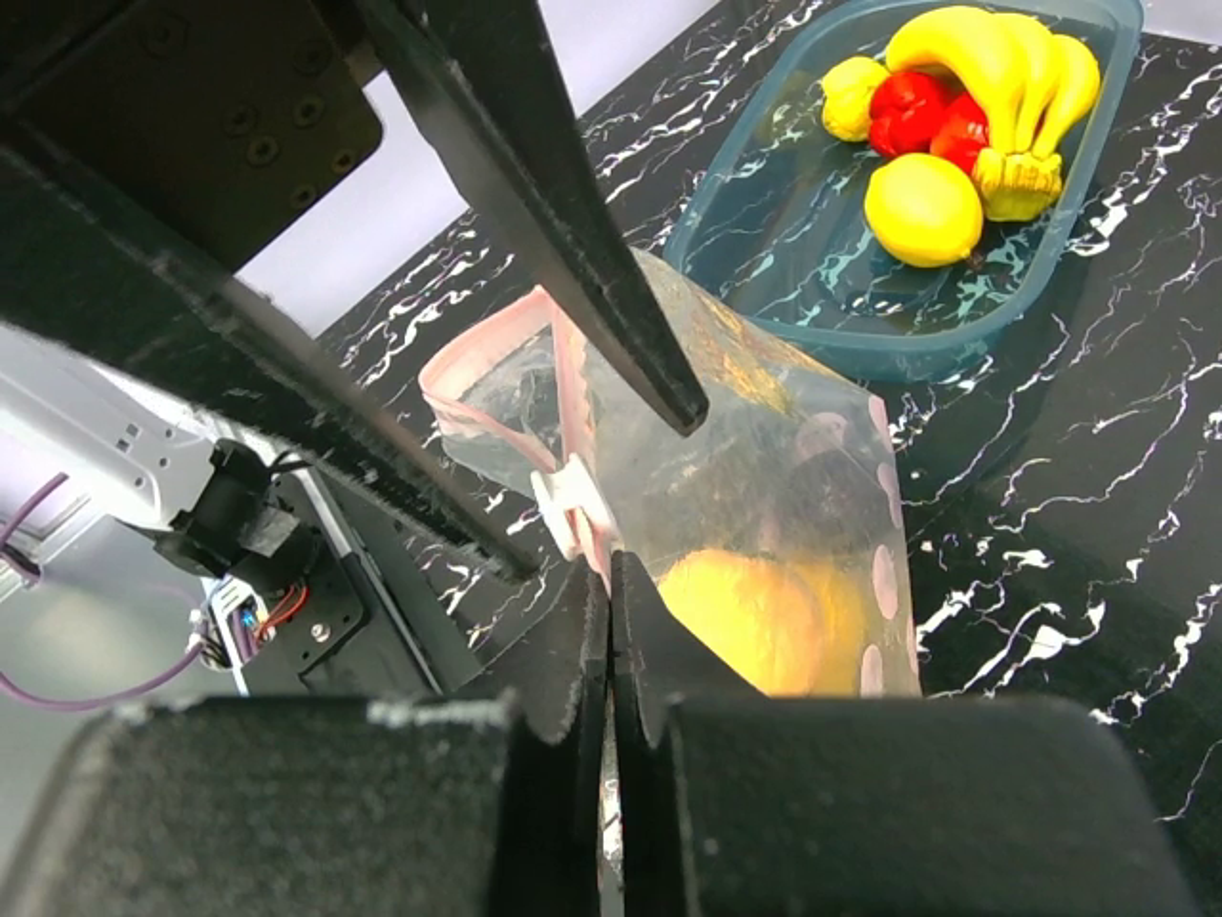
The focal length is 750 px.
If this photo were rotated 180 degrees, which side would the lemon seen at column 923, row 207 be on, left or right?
Left.
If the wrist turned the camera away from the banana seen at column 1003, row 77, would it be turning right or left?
Left.
